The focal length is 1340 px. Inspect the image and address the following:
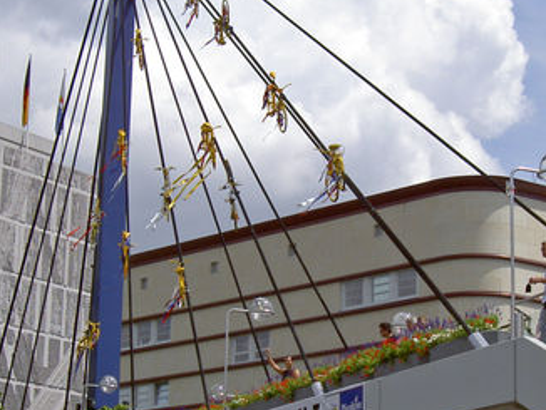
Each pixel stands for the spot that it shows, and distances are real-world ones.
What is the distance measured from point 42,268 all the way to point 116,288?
38.4m

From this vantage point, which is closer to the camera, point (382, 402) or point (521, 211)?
point (382, 402)

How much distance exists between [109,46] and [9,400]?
1388 inches

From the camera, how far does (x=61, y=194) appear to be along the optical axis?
239 ft

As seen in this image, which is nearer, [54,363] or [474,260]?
[474,260]

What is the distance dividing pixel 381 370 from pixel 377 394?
46cm

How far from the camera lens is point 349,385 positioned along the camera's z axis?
20.1 meters

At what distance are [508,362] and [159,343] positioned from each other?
138 ft

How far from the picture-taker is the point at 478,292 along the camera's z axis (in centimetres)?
4507

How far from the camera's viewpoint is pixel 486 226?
45.9 meters

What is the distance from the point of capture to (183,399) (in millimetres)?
56256

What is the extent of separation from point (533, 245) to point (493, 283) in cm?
352

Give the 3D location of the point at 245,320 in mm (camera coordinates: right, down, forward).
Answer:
(-1115, 4674, 54295)

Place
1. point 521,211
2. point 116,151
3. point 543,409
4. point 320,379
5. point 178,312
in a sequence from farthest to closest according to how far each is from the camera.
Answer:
point 178,312
point 521,211
point 116,151
point 320,379
point 543,409

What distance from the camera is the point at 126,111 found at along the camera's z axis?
3427 cm

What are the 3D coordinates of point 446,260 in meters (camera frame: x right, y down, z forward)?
(5.97, 1.90, 46.06)

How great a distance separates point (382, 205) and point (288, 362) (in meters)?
25.4

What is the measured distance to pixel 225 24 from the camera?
2880 centimetres

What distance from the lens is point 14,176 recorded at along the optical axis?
68.1m

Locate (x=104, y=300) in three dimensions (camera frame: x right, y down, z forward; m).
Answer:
(-4.11, 2.34, 33.09)

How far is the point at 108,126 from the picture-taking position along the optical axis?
34179 mm

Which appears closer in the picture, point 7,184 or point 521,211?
point 521,211

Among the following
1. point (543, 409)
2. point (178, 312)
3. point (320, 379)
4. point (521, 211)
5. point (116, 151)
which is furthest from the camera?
point (178, 312)
